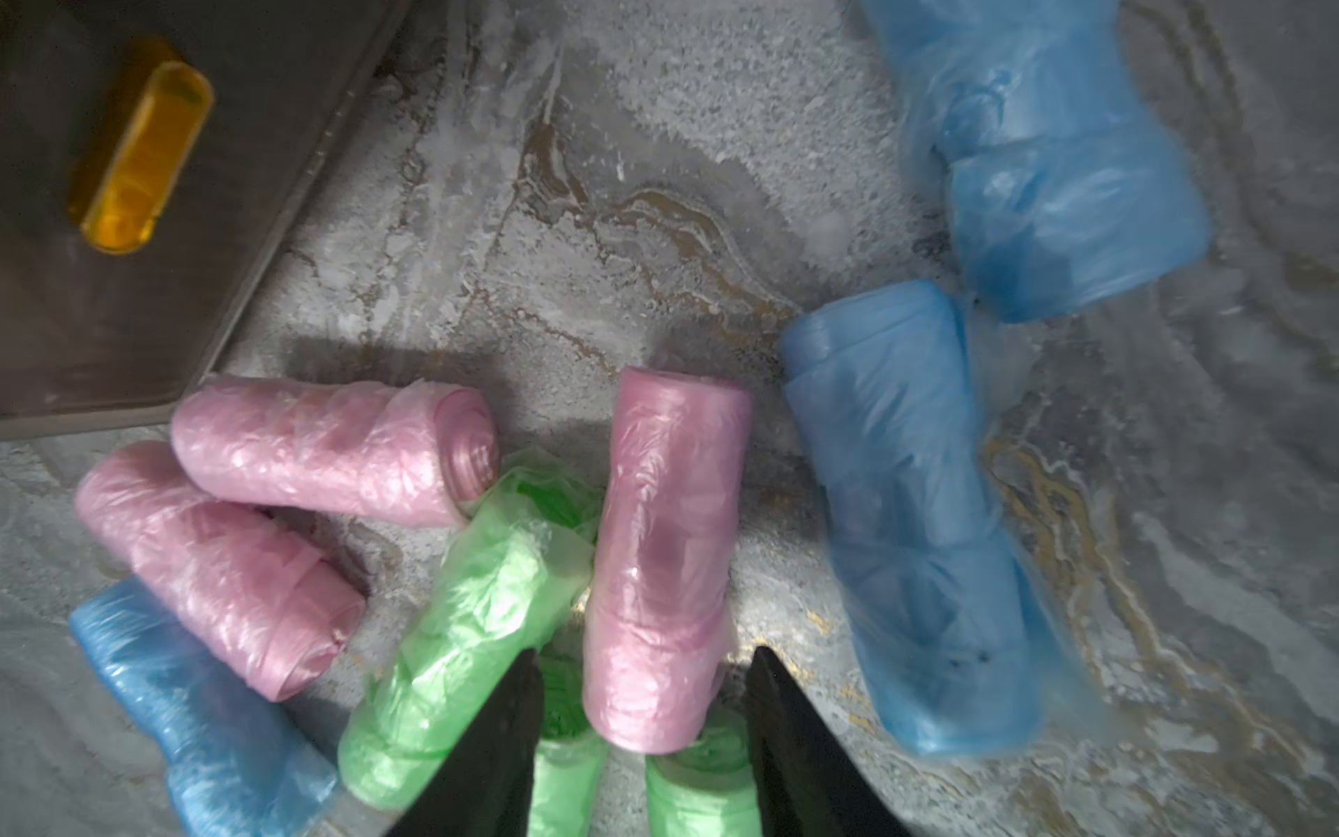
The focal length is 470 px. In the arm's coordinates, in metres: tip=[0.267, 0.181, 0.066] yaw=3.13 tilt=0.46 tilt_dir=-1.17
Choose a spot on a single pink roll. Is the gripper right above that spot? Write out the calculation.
Single pink roll: pixel (667, 507)
Going straight down, the gripper lands at: (674, 607)
Error right in the image: about -0.002 m
Error up in the image: about 0.026 m
Image right, in the arm's axes = (cos(yaw), sin(yaw)) = (cos(3.13), sin(3.13)) = (-1.000, 0.012)
Image up, in the arm's axes = (-sin(yaw), cos(yaw)) = (-0.012, -1.000)
Move = error right * image right + error up * image up = -0.002 * (-1.000, 0.012) + 0.026 * (-0.012, -1.000) = (0.002, -0.026) m
New position = tip + move = (0.267, 0.181) + (0.002, -0.026) = (0.269, 0.155) m
Length of the move = sqrt(0.002^2 + (-0.026)^2) = 0.026 m
Lined up (within 0.02 m)? 0.026 >= 0.02, so no
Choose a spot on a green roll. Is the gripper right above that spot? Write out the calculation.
Green roll: pixel (464, 637)
Going straight down, the gripper lands at: (674, 607)
Error right in the image: about -0.061 m
Error up in the image: about -0.013 m
Image right, in the arm's axes = (cos(yaw), sin(yaw)) = (cos(3.13), sin(3.13)) = (-1.000, 0.012)
Image up, in the arm's axes = (-sin(yaw), cos(yaw)) = (-0.012, -1.000)
Move = error right * image right + error up * image up = -0.061 * (-1.000, 0.012) + (-0.013) * (-0.012, -1.000) = (0.061, 0.012) m
New position = tip + move = (0.267, 0.181) + (0.061, 0.012) = (0.328, 0.193) m
Length of the move = sqrt(0.061^2 + 0.012^2) = 0.062 m
Lined up (within 0.02 m)? 0.062 >= 0.02, so no
